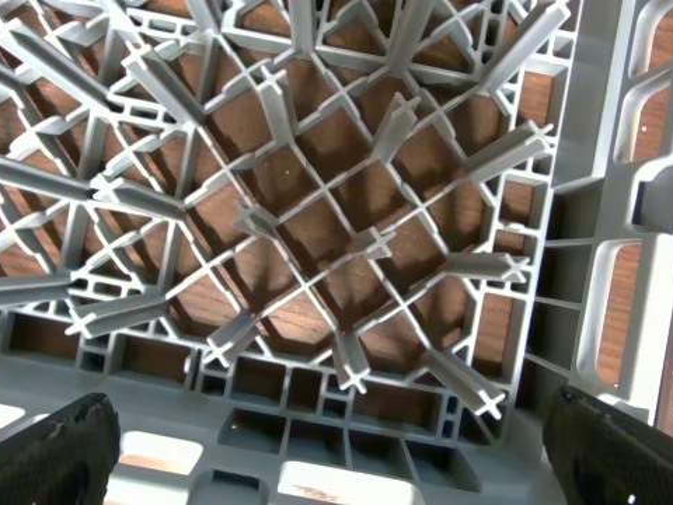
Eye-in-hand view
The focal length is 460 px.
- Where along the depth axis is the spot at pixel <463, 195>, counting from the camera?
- Looks like 10.8in.
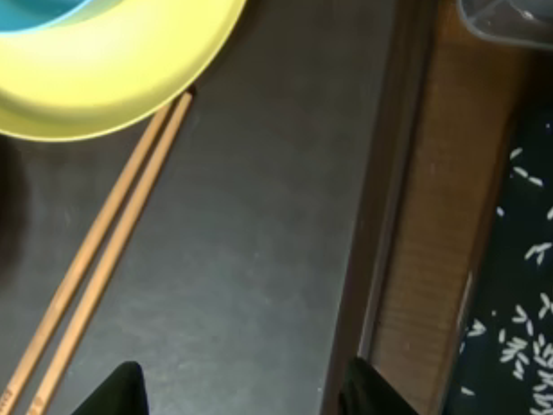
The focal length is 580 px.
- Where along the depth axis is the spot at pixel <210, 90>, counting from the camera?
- Looks like 10.4in.
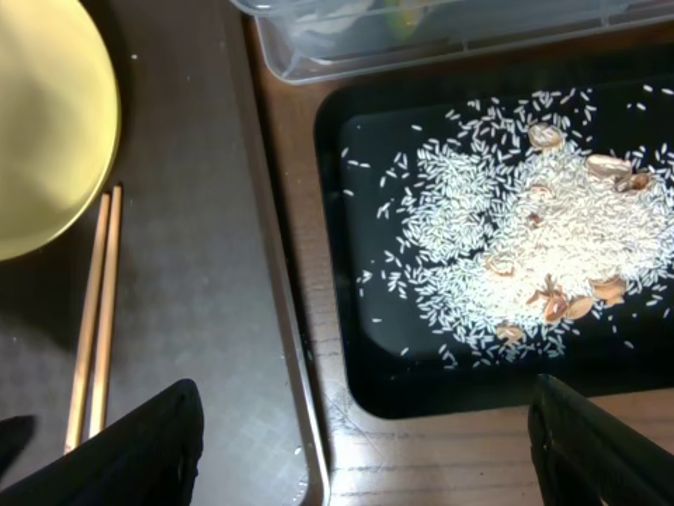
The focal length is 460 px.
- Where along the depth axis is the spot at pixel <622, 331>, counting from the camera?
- Looks like 11.0in.
